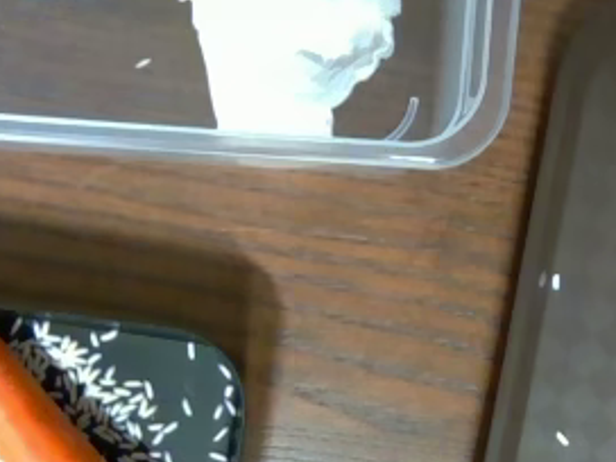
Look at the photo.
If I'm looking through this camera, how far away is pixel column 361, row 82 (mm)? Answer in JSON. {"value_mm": 279}
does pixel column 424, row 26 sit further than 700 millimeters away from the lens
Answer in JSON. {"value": false}
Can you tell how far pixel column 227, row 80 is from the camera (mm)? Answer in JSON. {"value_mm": 266}
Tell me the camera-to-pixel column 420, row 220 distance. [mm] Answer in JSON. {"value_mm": 276}
